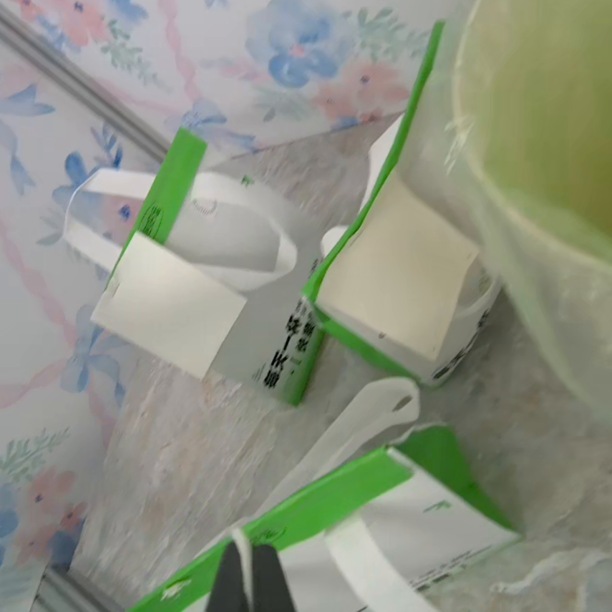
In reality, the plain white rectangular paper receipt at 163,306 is 124 millimetres wide.
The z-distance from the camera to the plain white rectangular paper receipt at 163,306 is 472 millimetres.
